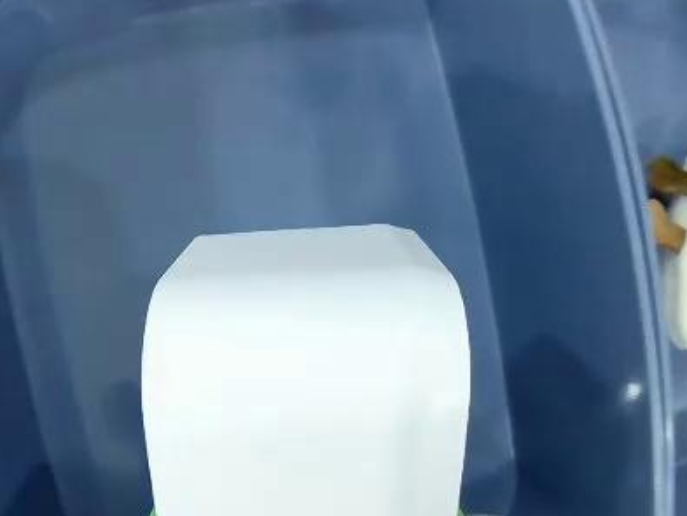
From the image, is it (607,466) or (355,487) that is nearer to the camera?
(355,487)

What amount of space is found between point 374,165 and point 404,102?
2.9 centimetres

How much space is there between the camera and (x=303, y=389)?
8.4cm

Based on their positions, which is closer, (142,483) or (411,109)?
(142,483)

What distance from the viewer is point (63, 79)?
0.21 metres

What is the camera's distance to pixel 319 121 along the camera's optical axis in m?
0.24

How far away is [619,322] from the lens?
0.595ft

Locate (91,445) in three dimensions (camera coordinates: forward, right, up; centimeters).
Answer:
(21.4, -9.2, -6.9)

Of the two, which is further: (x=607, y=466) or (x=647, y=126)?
(x=647, y=126)

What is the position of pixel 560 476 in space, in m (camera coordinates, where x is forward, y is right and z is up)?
(0.221, 0.084, -0.081)

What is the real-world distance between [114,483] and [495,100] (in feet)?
0.65

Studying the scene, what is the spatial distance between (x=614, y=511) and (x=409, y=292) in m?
0.15

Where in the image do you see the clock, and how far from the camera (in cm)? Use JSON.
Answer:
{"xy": [305, 401], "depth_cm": 8.4}

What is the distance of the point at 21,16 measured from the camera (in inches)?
8.27

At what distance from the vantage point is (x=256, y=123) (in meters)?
0.23

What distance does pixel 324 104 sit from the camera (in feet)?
0.78

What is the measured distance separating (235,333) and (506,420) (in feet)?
0.64

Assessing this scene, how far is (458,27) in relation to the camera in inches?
9.15
